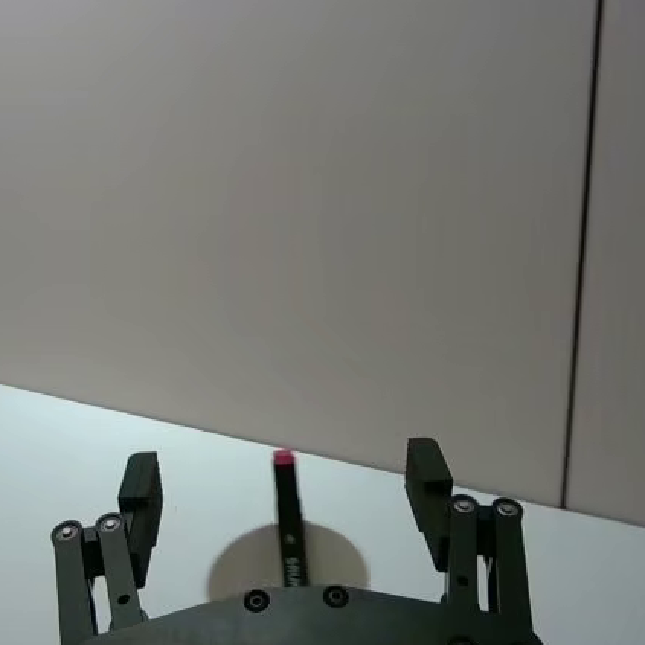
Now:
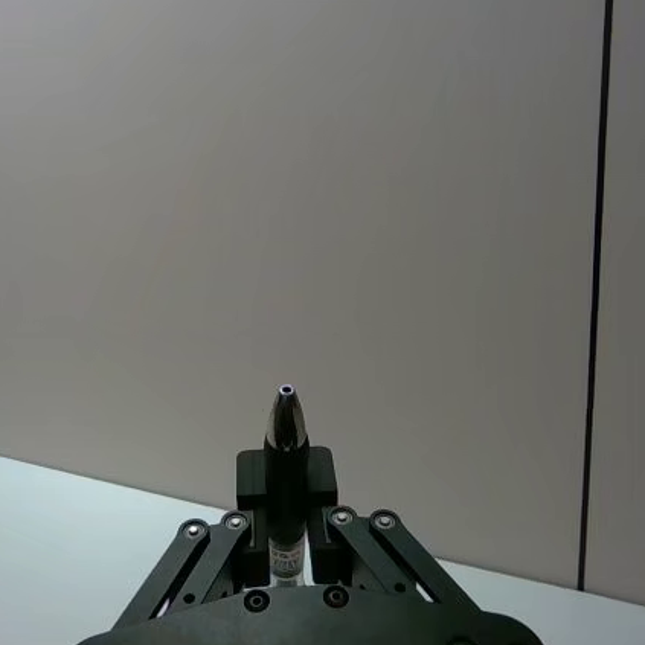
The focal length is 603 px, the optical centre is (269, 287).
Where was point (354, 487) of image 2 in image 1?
[353, 414]
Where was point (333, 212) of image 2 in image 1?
[331, 152]
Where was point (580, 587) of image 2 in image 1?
[562, 505]
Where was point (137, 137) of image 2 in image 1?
[141, 80]
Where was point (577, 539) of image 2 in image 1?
[559, 459]
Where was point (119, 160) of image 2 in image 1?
[124, 103]
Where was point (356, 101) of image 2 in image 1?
[352, 41]
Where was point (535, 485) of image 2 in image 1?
[522, 411]
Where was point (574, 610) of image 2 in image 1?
[553, 523]
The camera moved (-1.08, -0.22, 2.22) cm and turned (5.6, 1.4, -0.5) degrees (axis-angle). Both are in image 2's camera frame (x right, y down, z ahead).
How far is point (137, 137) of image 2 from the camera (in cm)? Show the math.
Match in image 1: (141, 80)
Lens distortion: small
Without the rotation = (141, 80) rotated by (-5.6, -1.4, 0.5) degrees = (131, 142)
Disparity in x = 131 - 137 = -6 px, too small to triangulate
Depth: about 52.0 cm
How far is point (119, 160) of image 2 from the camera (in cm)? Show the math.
Match in image 1: (124, 103)
Lens distortion: small
Without the rotation = (124, 103) rotated by (-5.6, -1.4, 0.5) degrees = (113, 164)
Disparity in x = 113 - 119 = -6 px, too small to triangulate
Depth: about 53.4 cm
